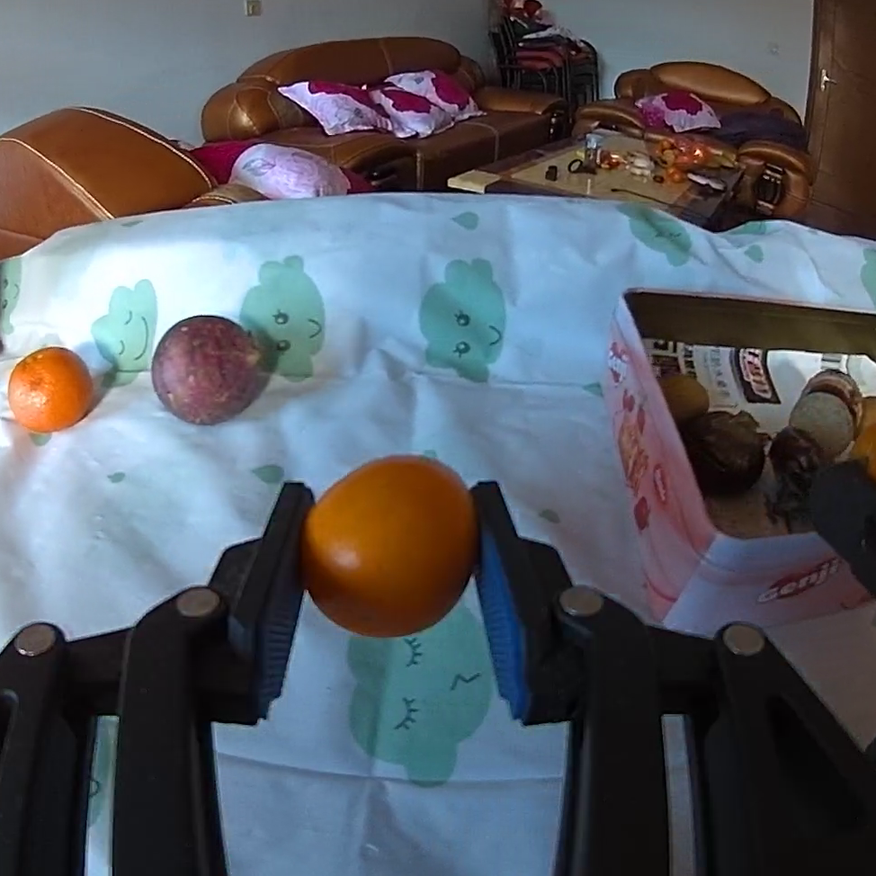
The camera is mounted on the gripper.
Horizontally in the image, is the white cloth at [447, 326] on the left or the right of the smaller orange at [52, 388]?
right

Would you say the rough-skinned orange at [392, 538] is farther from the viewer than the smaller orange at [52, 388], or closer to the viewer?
closer

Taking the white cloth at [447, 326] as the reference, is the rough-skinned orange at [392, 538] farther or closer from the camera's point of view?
closer

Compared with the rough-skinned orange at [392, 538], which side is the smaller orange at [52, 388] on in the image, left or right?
left

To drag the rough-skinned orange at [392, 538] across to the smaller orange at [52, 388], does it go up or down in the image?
up

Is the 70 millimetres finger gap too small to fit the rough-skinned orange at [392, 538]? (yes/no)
no

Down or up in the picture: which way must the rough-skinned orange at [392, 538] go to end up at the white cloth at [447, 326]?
up

